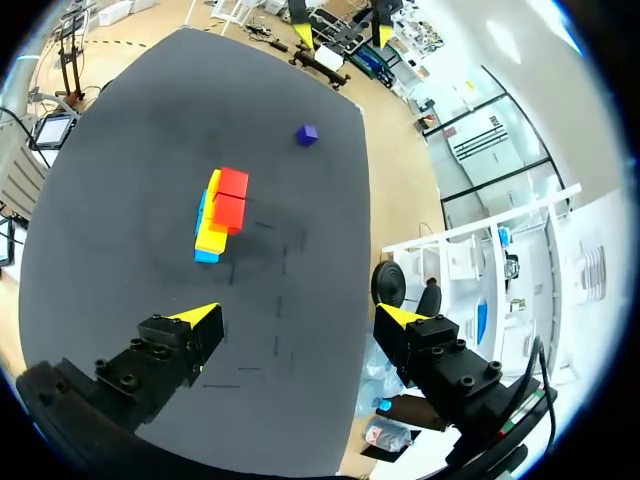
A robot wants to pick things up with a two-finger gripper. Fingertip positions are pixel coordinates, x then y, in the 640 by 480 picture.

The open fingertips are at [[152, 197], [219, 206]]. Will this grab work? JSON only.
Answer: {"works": false, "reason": "finger_hits_object"}

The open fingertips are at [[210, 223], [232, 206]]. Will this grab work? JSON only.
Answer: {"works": false, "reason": "too_narrow"}

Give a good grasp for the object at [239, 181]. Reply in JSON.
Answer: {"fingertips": [[197, 203], [245, 215]]}

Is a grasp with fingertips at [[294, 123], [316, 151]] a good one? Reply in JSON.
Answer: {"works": true}

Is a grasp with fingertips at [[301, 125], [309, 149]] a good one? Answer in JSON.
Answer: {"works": true}

